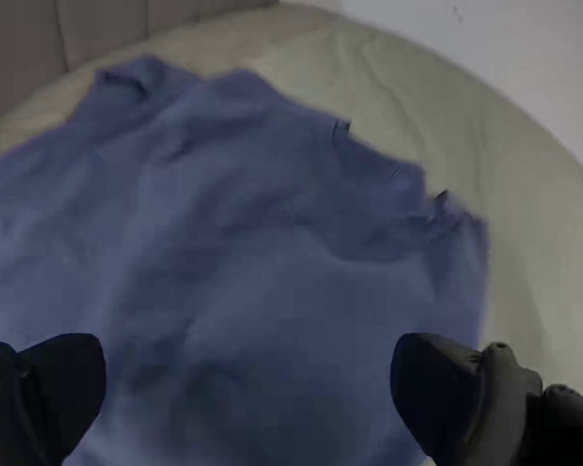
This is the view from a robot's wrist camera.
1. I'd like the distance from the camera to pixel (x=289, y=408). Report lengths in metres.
0.123 m
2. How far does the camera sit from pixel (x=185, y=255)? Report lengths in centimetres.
15.3 cm
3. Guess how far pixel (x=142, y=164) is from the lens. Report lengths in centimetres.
17.7 cm
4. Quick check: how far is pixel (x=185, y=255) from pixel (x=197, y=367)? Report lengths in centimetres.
6.5 cm
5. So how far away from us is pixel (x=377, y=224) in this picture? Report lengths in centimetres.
20.2 cm
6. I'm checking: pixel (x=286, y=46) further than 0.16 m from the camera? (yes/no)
Yes
